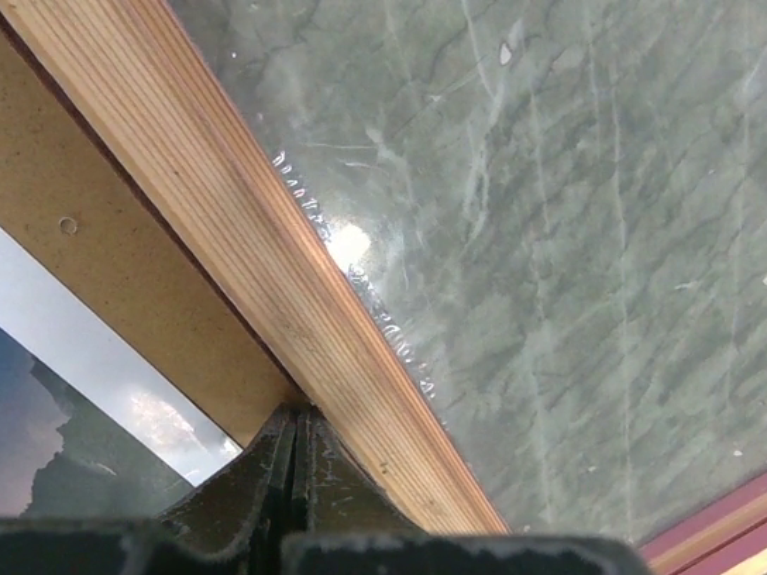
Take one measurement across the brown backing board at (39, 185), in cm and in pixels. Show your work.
Physical size: about 2.4 cm
Endpoints: (2, 226), (85, 136)
Size in the image = sqrt((85 - 2)^2 + (226 - 136)^2) = 122 px
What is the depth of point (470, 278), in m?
0.147
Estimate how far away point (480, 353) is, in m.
0.159
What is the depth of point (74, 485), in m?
0.148
